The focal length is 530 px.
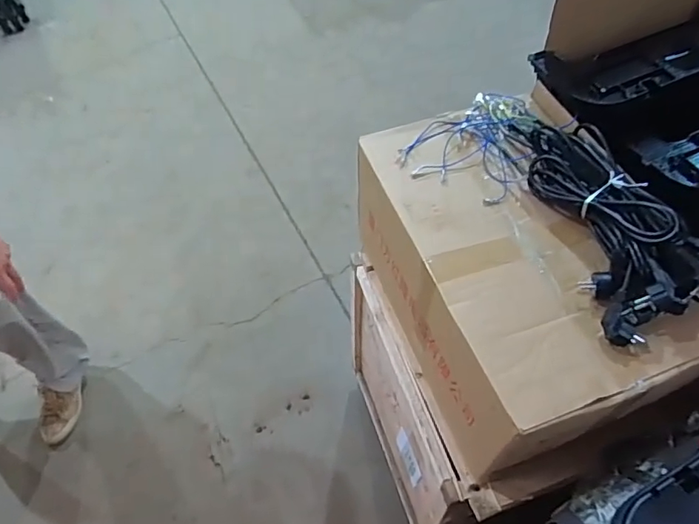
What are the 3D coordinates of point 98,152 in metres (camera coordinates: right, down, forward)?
(-1.054, -0.462, 2.232)

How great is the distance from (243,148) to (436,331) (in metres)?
1.708

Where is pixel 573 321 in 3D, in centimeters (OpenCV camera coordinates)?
(30.2, 8.0, 70.3)

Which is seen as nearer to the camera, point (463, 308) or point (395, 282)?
point (463, 308)

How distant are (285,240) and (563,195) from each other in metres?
1.300

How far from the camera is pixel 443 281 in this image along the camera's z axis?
739mm

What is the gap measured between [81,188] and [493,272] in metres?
1.875

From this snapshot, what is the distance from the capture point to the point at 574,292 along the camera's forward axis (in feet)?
2.433

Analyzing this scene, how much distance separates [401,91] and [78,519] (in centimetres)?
207.7

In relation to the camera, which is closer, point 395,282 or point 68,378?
point 395,282

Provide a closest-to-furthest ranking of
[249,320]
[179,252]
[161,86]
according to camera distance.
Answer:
[249,320] → [179,252] → [161,86]

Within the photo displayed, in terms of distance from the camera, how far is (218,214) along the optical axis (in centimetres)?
209.2

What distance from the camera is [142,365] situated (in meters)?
1.684

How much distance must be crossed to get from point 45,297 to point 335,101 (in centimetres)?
147.9

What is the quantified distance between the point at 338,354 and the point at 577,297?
99.4 cm

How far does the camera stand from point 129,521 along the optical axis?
1.422 metres

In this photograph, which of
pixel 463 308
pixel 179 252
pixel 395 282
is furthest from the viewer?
pixel 179 252

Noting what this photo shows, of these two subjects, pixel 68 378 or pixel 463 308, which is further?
pixel 68 378

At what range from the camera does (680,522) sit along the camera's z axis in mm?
592

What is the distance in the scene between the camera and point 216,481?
4.847 feet

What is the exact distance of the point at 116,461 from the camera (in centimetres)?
148.9

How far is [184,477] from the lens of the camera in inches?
58.09

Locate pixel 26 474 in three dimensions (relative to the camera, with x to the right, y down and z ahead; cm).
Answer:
(-91.2, 60.1, 150.5)
